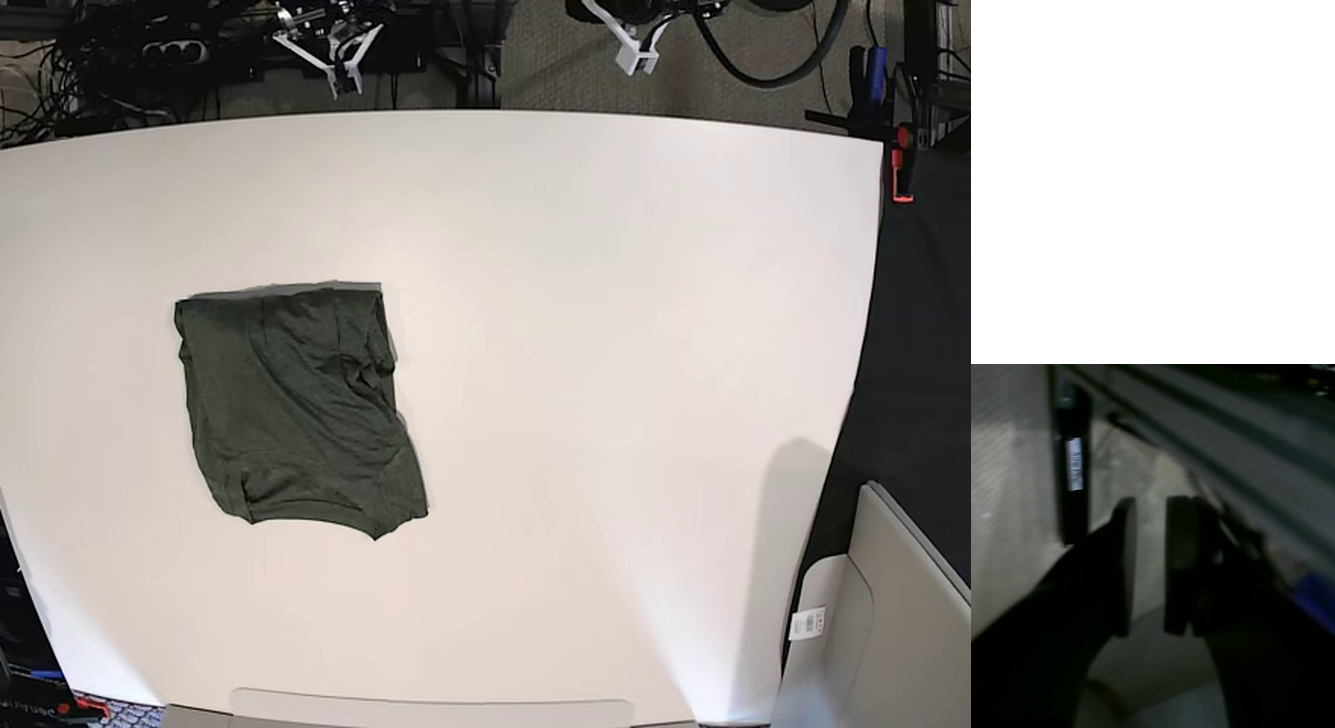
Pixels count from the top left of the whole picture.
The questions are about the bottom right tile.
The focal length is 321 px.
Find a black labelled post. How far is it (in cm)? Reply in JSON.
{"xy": [1074, 469], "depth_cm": 56.6}
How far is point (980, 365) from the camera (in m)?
0.47
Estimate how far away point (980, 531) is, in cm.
60.1
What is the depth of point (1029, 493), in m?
0.60
